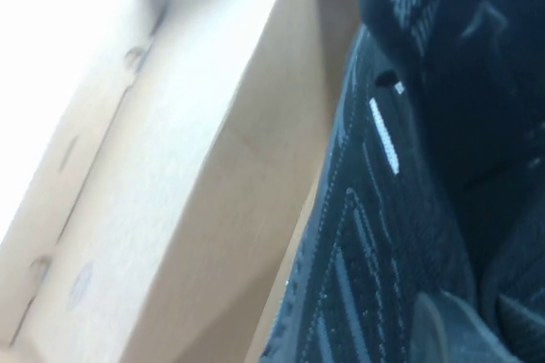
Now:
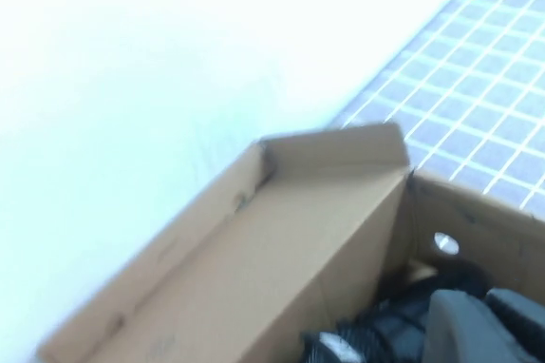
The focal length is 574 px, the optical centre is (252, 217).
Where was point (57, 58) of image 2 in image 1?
out of view
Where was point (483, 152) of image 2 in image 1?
out of view
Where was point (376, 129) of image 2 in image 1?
out of view
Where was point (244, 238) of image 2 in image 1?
[147, 104]
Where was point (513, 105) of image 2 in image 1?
out of view
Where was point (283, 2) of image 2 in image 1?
out of view
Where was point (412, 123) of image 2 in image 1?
out of view
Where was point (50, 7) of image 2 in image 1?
out of view
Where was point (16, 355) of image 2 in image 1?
out of view
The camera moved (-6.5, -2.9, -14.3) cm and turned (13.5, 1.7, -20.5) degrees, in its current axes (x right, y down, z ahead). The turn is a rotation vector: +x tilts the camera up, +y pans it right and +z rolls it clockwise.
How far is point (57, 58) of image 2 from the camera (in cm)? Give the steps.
Match in image 1: out of view, so can't triangulate
Depth by eye ≈ 44.8 cm
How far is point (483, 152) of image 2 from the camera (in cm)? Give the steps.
Match in image 1: out of view, so can't triangulate
Depth by eye ≈ 66.0 cm
